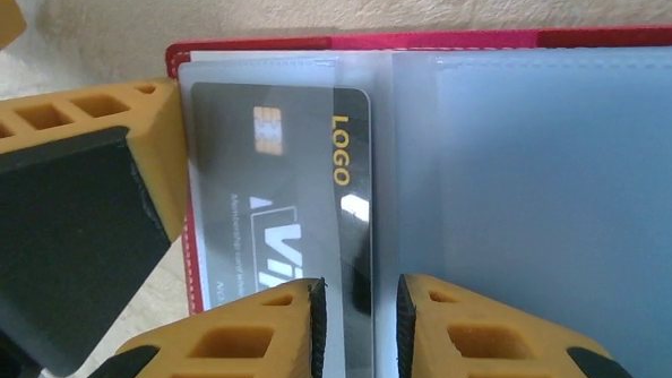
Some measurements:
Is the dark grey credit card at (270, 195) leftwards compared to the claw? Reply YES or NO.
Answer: YES.
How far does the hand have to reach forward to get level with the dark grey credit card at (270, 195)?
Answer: 2.2cm.
